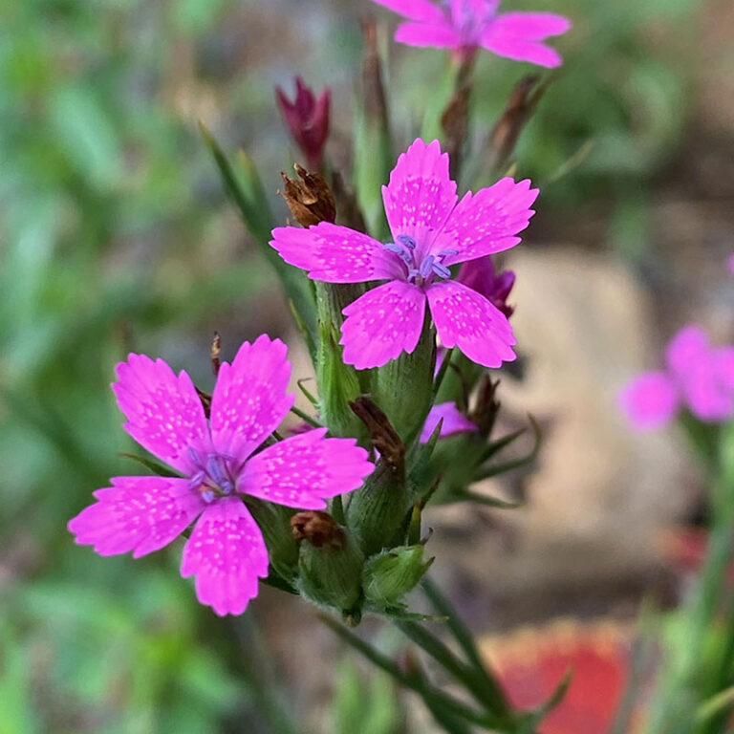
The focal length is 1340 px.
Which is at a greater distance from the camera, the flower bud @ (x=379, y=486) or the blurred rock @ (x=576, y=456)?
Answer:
The blurred rock.
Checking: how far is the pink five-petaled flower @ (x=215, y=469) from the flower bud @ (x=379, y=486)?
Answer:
1.1 cm.
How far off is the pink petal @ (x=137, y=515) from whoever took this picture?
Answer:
8.0 cm.
